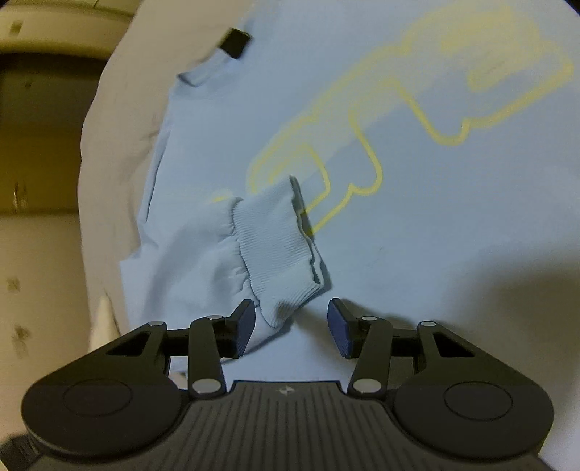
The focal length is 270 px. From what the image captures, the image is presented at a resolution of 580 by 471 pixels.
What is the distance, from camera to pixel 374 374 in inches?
2.42

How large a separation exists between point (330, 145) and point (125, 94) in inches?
17.89

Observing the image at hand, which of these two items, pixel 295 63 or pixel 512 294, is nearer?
pixel 512 294

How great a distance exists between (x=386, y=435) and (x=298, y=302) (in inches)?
4.50

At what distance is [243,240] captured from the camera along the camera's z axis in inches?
6.59

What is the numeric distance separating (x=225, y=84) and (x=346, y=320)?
200 millimetres

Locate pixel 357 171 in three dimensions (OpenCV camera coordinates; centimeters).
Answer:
(3.6, -3.7, 12.9)

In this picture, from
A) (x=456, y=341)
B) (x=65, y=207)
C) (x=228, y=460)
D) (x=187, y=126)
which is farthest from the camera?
(x=65, y=207)

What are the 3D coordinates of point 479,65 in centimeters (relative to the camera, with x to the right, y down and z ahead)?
(8.8, -8.3, 7.8)

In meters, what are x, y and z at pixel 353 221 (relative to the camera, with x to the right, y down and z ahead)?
(0.034, -0.012, 0.135)

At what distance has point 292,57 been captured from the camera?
0.145m

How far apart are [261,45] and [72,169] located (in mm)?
2036

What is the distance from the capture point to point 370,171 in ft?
0.409

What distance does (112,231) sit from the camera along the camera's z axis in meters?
0.402

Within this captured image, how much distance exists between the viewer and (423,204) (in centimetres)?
10.8

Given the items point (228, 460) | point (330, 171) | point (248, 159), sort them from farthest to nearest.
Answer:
point (248, 159), point (330, 171), point (228, 460)

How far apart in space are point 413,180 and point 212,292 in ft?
0.453

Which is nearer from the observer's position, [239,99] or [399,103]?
[399,103]

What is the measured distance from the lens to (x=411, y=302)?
0.114 meters

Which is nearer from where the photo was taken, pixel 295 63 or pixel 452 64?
pixel 452 64

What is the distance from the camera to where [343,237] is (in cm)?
13.9

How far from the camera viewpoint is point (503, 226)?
0.084 m

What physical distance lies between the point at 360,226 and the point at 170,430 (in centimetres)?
11.9
